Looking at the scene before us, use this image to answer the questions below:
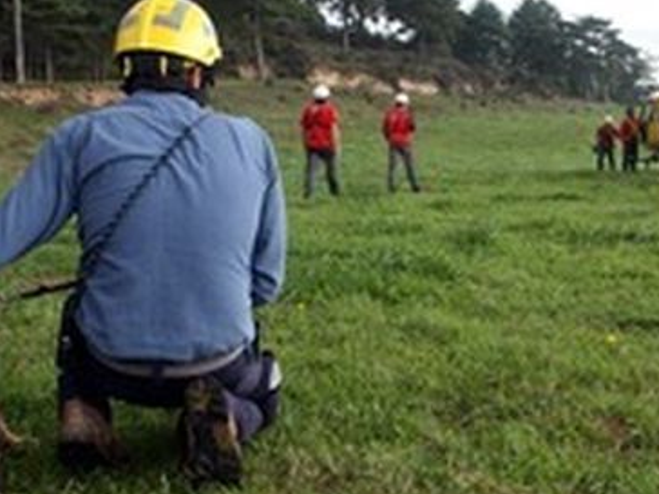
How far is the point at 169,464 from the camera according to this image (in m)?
4.55

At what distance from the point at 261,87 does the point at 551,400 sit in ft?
157

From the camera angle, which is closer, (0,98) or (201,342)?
(201,342)

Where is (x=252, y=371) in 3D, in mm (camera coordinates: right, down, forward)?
(-315, 514, 4605)

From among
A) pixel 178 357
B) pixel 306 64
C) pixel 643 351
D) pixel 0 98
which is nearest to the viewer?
pixel 178 357

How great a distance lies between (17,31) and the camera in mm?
44581

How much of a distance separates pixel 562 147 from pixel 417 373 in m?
34.9

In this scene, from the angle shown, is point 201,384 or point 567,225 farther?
point 567,225

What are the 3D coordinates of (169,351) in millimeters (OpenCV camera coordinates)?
(-590, 388, 4147)

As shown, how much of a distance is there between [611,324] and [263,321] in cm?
237

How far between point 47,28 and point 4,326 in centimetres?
4688

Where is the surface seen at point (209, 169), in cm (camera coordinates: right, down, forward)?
(-45, -29, 419)

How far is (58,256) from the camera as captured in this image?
34.6 ft

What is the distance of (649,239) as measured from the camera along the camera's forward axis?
38.4ft

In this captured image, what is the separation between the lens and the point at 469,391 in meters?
5.69

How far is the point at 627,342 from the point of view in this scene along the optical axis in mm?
6873

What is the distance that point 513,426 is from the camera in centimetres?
505

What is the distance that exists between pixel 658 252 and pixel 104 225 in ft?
25.7

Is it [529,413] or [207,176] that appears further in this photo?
[529,413]

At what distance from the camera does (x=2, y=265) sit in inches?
149

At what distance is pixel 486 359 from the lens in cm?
630

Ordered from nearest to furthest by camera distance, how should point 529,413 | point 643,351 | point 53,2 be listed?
1. point 529,413
2. point 643,351
3. point 53,2

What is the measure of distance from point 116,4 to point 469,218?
155ft
